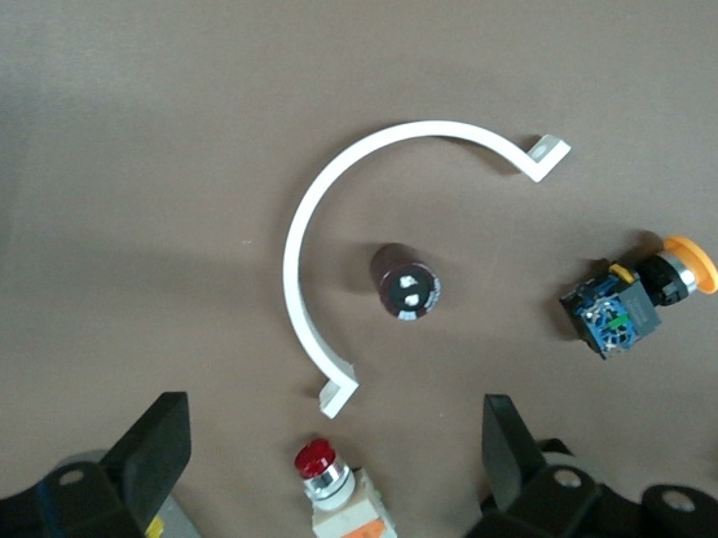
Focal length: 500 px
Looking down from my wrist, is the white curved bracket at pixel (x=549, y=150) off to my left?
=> No
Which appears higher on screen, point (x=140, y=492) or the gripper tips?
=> The gripper tips
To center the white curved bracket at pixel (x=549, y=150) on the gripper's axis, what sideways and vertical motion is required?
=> Right 4.2 inches; up 3.8 inches
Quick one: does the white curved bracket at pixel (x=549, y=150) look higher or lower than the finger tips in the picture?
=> Higher
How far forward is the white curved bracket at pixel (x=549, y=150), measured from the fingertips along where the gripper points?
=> 4.4 inches
